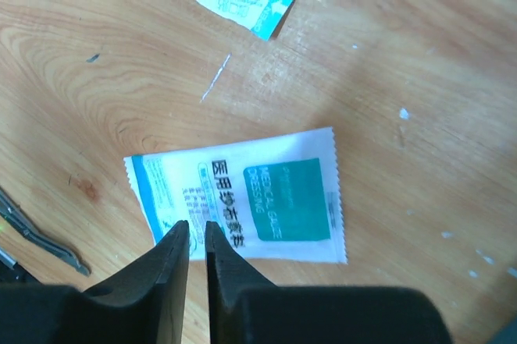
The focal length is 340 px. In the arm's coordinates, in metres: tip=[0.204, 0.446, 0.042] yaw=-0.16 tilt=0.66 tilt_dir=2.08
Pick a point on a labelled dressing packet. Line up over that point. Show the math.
Labelled dressing packet: at (258, 185)
Going straight down, the gripper lands at: (211, 216)
Offset right in the picture ≈ 0.022 m
Offset up in the picture ≈ 0.019 m
Picture right, in the arm's axes = (cos(yaw), sin(yaw)) = (cos(-0.16), sin(-0.16)) = (0.987, -0.159)
Picture up, in the arm's axes = (-sin(yaw), cos(yaw)) = (0.159, 0.987)
Move = offset right * picture right + offset up * picture up = 0.022 * (0.987, -0.159) + 0.019 * (0.159, 0.987) = (0.025, 0.015) m
Goal = tip + move = (0.204, 0.446) + (0.025, 0.015) = (0.229, 0.461) m
Length of the move = sqrt(0.025^2 + 0.015^2) = 0.029 m
Lined up already (within 0.02 m)? 0.029 >= 0.02, so no
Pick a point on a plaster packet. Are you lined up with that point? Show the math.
Plaster packet: at (258, 15)
Going straight down, the gripper lands at: (211, 216)
Offset right in the picture ≈ 0.020 m
Offset up in the picture ≈ 0.085 m
Picture right, in the arm's axes = (cos(yaw), sin(yaw)) = (cos(-0.16), sin(-0.16)) = (0.987, -0.159)
Picture up, in the arm's axes = (-sin(yaw), cos(yaw)) = (0.159, 0.987)
Move = offset right * picture right + offset up * picture up = 0.020 * (0.987, -0.159) + 0.085 * (0.159, 0.987) = (0.033, 0.081) m
Goal = tip + move = (0.204, 0.446) + (0.033, 0.081) = (0.237, 0.527) m
Length of the move = sqrt(0.033^2 + 0.081^2) = 0.087 m
Lined up (within 0.02 m)? 0.087 >= 0.02, so no
